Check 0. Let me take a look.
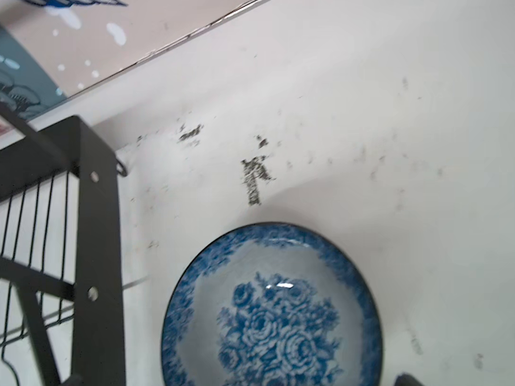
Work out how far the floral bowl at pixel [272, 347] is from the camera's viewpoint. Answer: 209 mm
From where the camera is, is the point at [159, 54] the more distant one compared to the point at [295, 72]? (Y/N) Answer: Y
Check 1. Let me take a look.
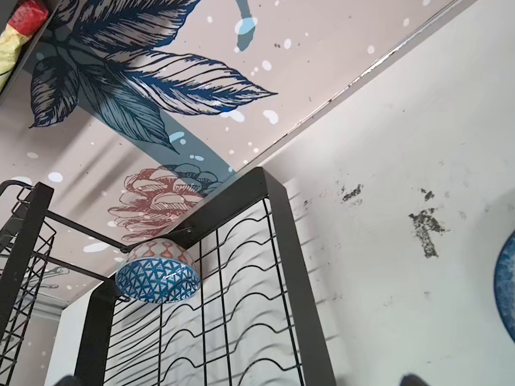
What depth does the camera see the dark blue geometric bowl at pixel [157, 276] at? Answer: 442 mm
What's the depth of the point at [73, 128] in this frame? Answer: 494 mm
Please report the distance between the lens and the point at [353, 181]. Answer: 387 mm
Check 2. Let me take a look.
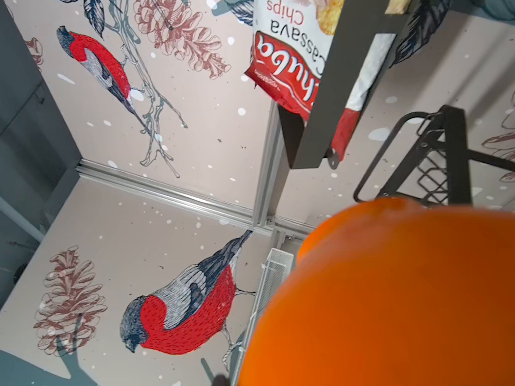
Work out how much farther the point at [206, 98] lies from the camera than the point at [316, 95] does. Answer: 290 mm
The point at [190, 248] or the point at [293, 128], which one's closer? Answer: the point at [293, 128]
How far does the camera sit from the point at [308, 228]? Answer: 847 mm
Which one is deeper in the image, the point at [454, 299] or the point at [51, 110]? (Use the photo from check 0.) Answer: the point at [51, 110]
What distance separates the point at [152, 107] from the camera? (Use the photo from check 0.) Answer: 363 mm
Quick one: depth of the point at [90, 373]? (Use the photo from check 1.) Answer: 481 mm
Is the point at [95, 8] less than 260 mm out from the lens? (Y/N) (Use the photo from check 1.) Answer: N
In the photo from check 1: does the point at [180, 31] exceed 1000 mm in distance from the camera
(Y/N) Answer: N
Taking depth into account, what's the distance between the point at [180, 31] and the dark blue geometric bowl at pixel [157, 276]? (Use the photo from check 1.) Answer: 313 mm
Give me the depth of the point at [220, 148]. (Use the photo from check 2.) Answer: 702 mm
